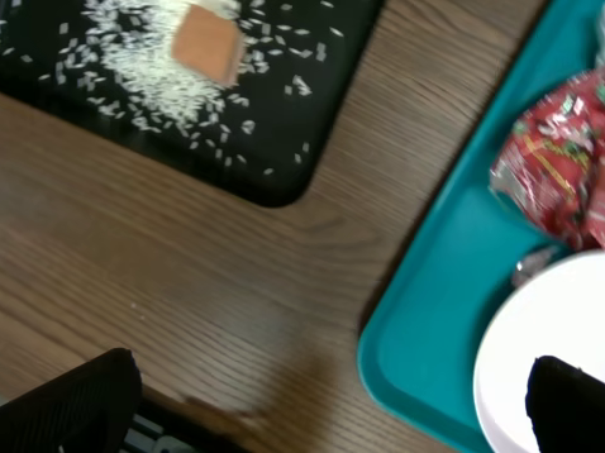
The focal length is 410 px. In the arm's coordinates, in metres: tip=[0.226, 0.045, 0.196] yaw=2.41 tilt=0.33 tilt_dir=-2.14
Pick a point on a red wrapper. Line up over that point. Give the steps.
Red wrapper: at (562, 172)
Spot straight below the gripper: (349, 236)
Gap right in the picture ≈ 0.134 m
Gap up in the picture ≈ 0.047 m
Picture right, in the arm's axes = (cos(yaw), sin(yaw)) = (cos(2.41), sin(2.41)) = (-0.744, 0.668)
Picture up, in the arm's axes = (-sin(yaw), cos(yaw)) = (-0.668, -0.744)
Move = gap right × picture right + gap up × picture up = 0.134 × (-0.744, 0.668) + 0.047 × (-0.668, -0.744) = (-0.131, 0.055) m
Goal = tip + move = (0.226, 0.045) + (-0.131, 0.055) = (0.095, 0.100) m
Distance to move = √((-0.131)² + 0.055²) = 0.142 m
Lined up already (within 0.02 m)? 0.142 ≥ 0.02, so no
